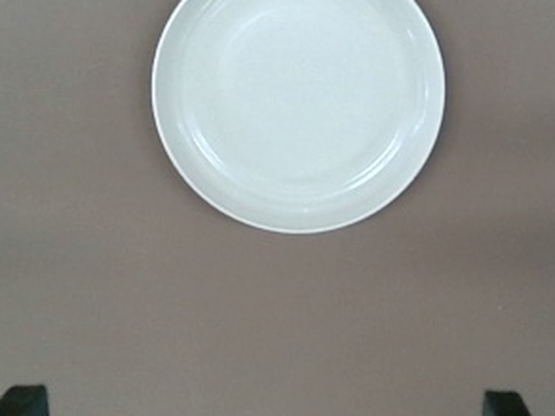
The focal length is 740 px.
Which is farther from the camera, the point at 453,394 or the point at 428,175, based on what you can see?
the point at 453,394

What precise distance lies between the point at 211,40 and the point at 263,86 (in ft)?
0.155

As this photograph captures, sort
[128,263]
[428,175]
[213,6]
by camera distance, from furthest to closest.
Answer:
1. [128,263]
2. [428,175]
3. [213,6]

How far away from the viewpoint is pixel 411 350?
22.58 inches

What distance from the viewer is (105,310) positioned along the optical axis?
0.578m

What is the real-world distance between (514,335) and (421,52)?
23.3 cm

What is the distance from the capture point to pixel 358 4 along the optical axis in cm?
48.7

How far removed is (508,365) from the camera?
57.3 centimetres

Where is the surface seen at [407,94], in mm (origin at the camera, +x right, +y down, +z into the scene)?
(91, -79, 503)

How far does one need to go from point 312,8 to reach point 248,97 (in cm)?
7.7

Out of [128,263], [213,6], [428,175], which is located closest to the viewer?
[213,6]

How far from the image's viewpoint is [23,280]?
1.883 feet

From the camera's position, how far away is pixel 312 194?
534 millimetres

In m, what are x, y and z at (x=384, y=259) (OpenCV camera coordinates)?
(0.081, 0.038, 0.552)

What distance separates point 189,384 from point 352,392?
12.8 centimetres

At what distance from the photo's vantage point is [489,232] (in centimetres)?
54.1

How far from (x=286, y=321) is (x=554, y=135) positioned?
243 mm

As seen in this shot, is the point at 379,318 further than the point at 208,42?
Yes

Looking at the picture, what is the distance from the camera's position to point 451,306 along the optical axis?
56.0cm

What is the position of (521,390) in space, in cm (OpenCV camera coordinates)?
(19.1, 14.2, 57.9)

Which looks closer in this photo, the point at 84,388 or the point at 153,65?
the point at 153,65

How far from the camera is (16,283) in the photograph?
0.575 meters

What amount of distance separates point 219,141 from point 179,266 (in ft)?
0.341
